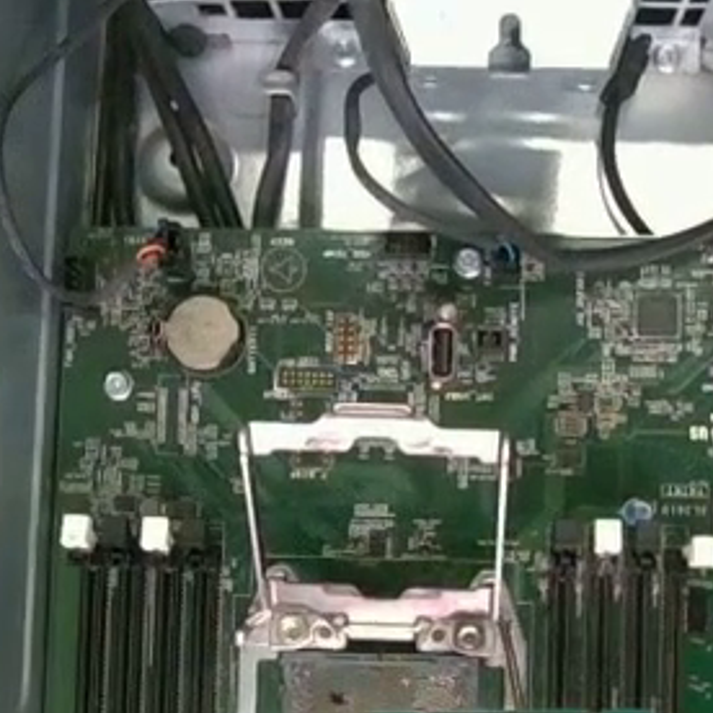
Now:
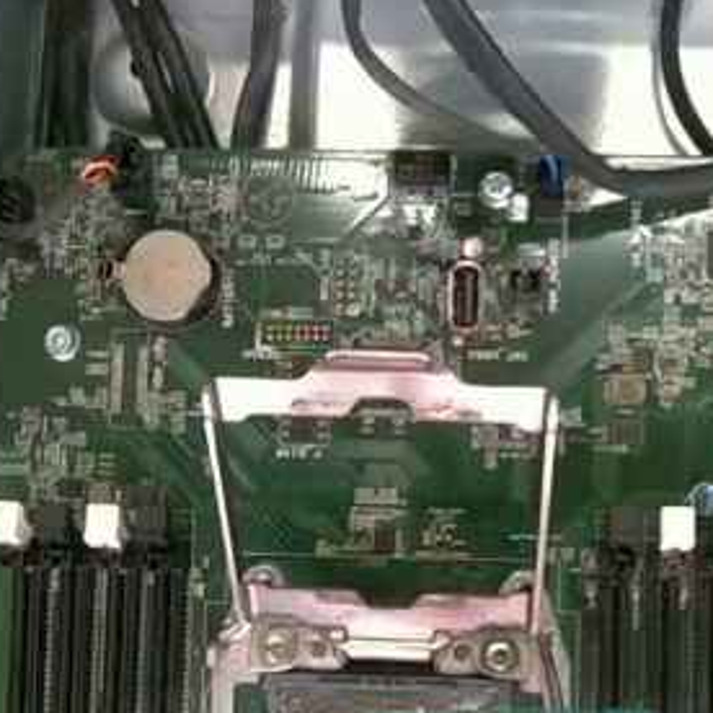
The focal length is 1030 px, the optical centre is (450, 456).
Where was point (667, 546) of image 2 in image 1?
[601, 550]
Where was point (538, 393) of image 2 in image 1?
[497, 435]
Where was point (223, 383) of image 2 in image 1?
[254, 427]
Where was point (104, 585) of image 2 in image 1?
[153, 580]
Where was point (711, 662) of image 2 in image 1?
[638, 642]
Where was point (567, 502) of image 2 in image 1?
[523, 514]
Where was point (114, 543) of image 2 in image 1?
[164, 548]
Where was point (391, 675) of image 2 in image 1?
[383, 653]
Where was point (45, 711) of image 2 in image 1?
[105, 682]
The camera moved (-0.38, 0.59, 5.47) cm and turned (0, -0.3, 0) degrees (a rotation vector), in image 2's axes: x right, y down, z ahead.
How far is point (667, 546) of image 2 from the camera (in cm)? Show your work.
In image 1: (601, 550)
Lens distortion: small
With the camera's turn undone = (601, 550) rotated by (0, 0.3, 0) degrees = (607, 550)
Disparity in x = 607 - 667 = -60 px
Pixels from centre = 607 - 450 = 157 px
Depth = (focal length · move right - pixels from centre · move ahead) / disparity = (1030 · (-0.38) - 157 · 5.47) / (-60) = (-391.4 - 858.79) / (-60) = -1250.19 / (-60) = 20.8 cm
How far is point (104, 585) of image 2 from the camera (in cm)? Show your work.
In image 1: (153, 580)
Lens distortion: small
With the camera's turn undone = (153, 580) rotated by (0, 0.3, 0) degrees = (159, 580)
Disparity in x = 159 - 104 = 55 px
Pixels from centre = 159 - 450 = -291 px
Depth = (focal length · move right - pixels from centre · move ahead) / disparity = (1030 · (-0.38) - (-291) · 5.47) / 55 = (-391.4 - (-1591.77)) / 55 = 1200.37 / 55 = 21.8 cm
